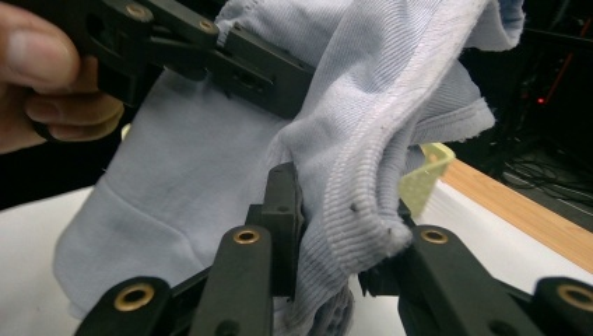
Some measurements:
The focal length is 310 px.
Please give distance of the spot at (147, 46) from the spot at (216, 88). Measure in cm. About 2.5 cm.
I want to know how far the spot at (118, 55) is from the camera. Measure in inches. About 3.8 in.
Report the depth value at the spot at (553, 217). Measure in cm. 38.0 cm, roughly.
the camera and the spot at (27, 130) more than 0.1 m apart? yes
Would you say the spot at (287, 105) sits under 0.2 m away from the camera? yes
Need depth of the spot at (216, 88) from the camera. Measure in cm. That's 10.9 cm.
